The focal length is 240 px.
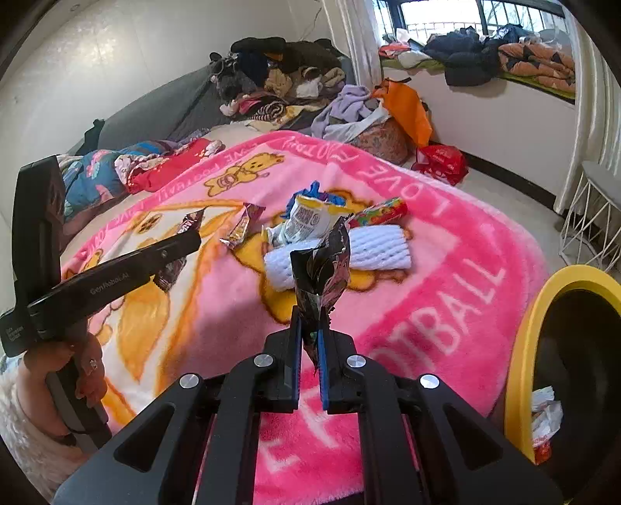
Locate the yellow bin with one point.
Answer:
(520, 349)

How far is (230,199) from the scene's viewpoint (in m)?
0.45

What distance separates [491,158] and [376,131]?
755mm

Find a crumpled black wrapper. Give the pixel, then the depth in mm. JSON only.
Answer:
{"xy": [321, 268], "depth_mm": 107}

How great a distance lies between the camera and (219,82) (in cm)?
131.5

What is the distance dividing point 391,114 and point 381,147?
22.2 centimetres

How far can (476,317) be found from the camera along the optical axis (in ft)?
0.57

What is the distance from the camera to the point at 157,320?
25.5 centimetres

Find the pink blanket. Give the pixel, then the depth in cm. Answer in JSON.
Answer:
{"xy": [446, 272], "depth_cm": 21.7}

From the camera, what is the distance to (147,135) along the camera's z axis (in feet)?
4.87

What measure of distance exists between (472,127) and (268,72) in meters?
1.38

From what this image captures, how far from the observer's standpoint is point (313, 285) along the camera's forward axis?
0.350 feet

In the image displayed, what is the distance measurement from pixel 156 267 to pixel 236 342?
0.11m

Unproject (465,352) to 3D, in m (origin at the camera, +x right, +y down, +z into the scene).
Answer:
(0.132, 0.082, 0.158)

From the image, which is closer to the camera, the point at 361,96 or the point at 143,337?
the point at 143,337

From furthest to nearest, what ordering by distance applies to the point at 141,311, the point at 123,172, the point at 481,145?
the point at 481,145, the point at 123,172, the point at 141,311

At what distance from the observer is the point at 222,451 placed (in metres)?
0.04

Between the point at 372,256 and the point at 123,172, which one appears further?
the point at 123,172

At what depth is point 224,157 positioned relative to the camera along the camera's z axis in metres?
0.70

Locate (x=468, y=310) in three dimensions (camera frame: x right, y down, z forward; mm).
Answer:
(148, 51, 181)
